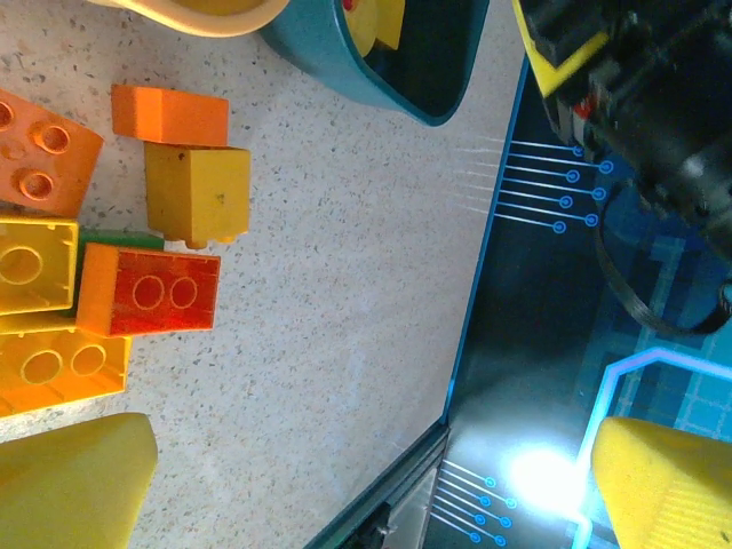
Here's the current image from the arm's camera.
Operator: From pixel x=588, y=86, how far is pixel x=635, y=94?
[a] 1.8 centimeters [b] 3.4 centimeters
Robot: a
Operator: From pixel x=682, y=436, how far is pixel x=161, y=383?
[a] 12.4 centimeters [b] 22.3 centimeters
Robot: b
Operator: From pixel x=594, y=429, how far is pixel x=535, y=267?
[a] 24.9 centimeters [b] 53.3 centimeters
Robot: a
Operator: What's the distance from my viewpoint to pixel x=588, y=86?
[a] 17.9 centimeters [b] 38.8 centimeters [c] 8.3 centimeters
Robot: a
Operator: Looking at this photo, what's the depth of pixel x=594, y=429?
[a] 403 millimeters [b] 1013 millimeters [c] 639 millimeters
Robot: c
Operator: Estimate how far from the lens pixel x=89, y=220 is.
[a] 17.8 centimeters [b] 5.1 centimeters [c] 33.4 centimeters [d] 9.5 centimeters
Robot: a
